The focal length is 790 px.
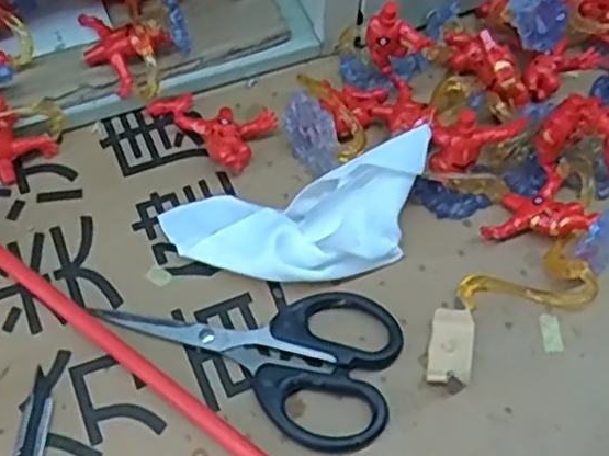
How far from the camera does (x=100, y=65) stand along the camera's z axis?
1.267 feet

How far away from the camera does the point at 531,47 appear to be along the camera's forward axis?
0.40m

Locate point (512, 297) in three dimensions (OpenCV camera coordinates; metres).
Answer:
(0.090, 0.030, 0.341)

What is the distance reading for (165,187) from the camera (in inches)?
14.53

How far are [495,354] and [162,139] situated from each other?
7.31 inches

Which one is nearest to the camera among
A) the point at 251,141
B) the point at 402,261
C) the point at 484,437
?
the point at 484,437

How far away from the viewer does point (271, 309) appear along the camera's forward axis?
33.7 cm

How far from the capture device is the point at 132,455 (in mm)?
300

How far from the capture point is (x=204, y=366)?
0.32 meters

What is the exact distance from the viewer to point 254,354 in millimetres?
324

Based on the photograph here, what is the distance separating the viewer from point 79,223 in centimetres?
35.8

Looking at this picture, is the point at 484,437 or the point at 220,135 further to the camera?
the point at 220,135

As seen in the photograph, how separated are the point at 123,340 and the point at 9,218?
0.09m

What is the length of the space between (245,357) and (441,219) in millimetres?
112

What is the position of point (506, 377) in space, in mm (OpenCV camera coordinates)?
(82, 61, 321)

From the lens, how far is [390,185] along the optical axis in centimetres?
33.7

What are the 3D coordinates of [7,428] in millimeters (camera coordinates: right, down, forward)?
(-116, 78, 305)

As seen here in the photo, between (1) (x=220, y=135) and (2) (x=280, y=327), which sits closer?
(2) (x=280, y=327)

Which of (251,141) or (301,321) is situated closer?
(301,321)

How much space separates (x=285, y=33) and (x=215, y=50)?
0.123ft

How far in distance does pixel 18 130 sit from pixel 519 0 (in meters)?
0.25

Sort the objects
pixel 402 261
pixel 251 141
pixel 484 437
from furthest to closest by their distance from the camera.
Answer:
pixel 251 141, pixel 402 261, pixel 484 437

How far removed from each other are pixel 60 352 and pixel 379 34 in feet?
0.68
